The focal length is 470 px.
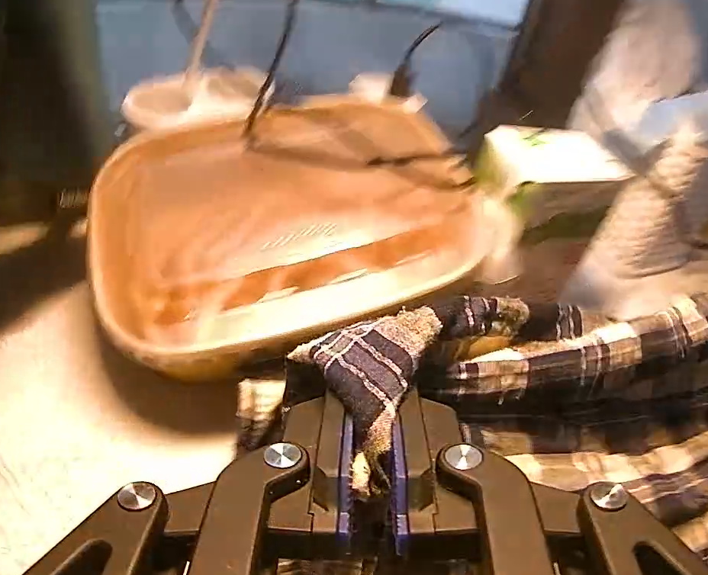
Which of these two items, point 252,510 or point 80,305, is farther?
point 80,305

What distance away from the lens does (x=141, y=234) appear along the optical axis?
0.185m

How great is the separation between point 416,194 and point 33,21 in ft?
0.674

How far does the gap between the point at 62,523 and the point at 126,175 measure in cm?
15.4

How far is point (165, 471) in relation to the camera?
16.8 centimetres

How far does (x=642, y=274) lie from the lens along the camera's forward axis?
0.316m

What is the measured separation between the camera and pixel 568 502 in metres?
0.075

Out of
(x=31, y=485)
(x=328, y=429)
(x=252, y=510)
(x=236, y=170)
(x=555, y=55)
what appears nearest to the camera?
(x=252, y=510)

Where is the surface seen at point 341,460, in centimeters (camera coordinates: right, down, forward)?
(-0.3, 3.4, 8.8)

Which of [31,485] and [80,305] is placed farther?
[80,305]

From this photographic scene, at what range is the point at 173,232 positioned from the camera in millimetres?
188

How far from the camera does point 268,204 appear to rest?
200mm

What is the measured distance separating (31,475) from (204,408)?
0.085 metres

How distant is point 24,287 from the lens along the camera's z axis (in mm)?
208

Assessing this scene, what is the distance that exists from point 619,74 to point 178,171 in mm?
282

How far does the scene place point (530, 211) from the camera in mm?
184

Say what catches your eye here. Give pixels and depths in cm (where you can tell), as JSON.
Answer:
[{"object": "tan tub", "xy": [282, 229], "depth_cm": 19.3}, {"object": "worktop", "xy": [69, 397], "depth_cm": 17.8}, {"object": "plaid pants", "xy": [641, 412]}]

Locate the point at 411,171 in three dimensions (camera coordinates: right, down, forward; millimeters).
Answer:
(26, -53, 209)
